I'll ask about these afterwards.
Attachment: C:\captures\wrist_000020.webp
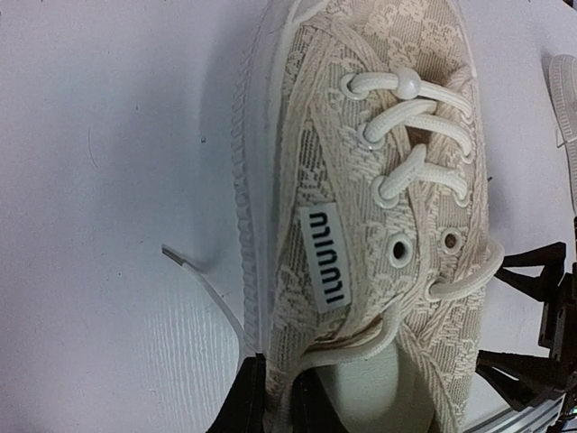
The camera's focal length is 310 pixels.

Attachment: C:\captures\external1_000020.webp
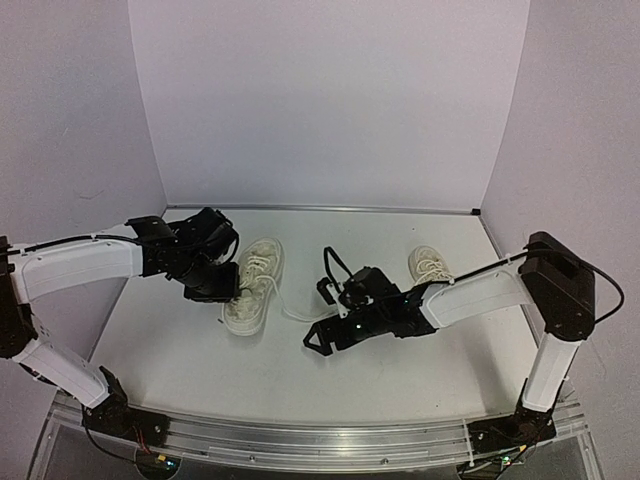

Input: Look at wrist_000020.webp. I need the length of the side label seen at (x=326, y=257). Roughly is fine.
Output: 3 centimeters
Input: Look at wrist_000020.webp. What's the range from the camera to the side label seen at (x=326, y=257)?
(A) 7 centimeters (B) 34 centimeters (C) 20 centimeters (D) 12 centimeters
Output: A
